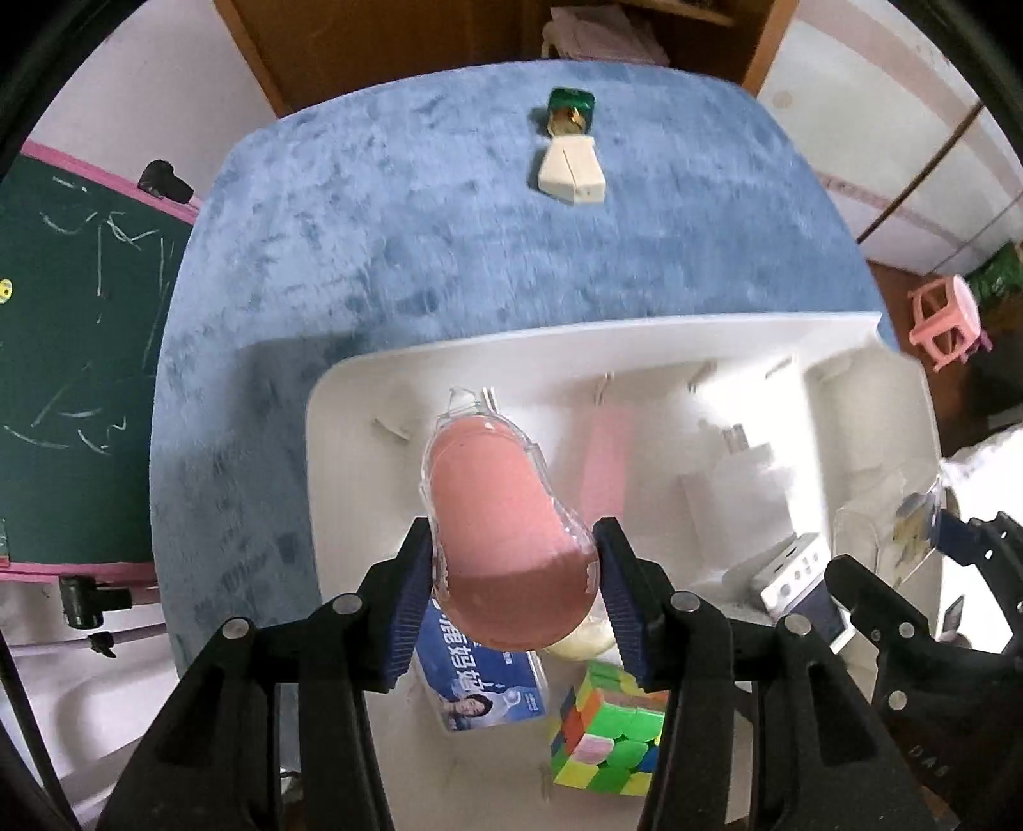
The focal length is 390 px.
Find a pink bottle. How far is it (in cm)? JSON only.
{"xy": [516, 566], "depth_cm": 9.9}
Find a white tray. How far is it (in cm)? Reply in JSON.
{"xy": [843, 411], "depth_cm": 19.7}
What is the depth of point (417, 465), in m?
0.212
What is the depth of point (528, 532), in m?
0.101
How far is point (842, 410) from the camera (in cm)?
19.8
